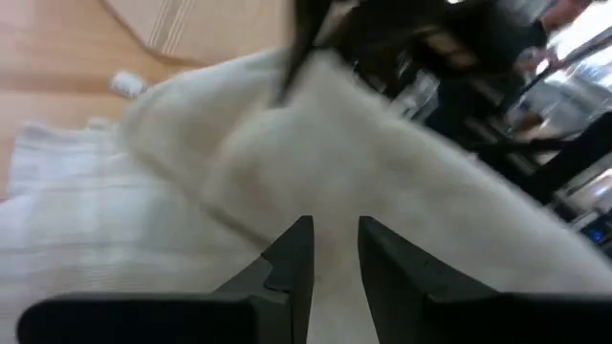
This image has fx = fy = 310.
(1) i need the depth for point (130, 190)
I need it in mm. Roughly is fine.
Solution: roughly 196 mm
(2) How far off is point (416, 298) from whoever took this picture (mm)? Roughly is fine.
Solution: roughly 61 mm
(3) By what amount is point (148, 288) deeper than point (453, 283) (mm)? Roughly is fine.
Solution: roughly 102 mm
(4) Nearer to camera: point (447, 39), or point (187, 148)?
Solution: point (447, 39)
